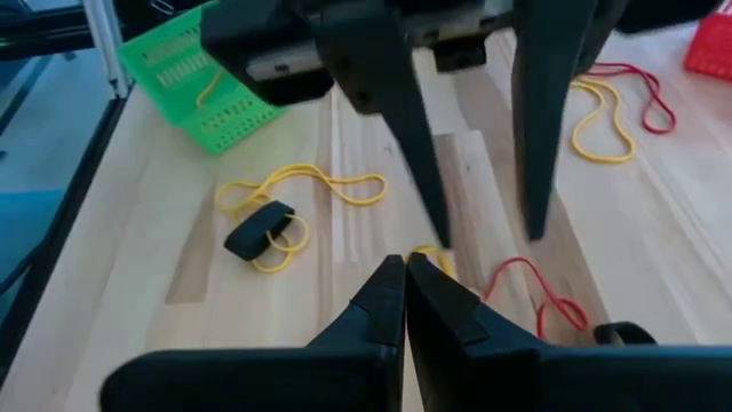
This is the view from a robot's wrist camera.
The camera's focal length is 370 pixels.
Measured in 3D, the distance from the spot at (541, 29) to the spot at (165, 337) is 281 millimetres.
The depth of the spot at (165, 337) is 254 millimetres.
Of the spot at (261, 71) and the spot at (134, 129), nearest the camera position is the spot at (261, 71).
Going straight from the spot at (134, 129) to the spot at (609, 61) covers 474 millimetres.
Measured point to point, the spot at (635, 235) and the spot at (360, 227) are 195 millimetres apart.
